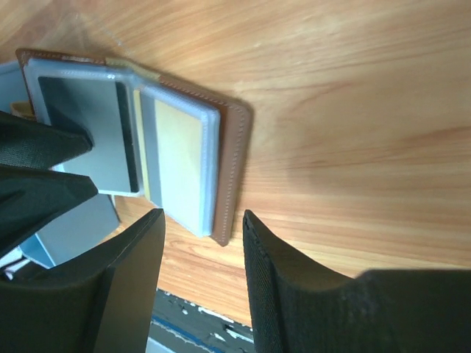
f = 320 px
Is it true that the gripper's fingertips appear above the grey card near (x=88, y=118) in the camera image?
no
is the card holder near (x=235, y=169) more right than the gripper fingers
yes
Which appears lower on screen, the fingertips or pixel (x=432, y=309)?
pixel (x=432, y=309)
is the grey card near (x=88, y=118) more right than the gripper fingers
no
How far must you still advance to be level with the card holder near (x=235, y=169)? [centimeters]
around 3 cm
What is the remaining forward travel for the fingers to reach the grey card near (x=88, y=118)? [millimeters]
around 75 mm
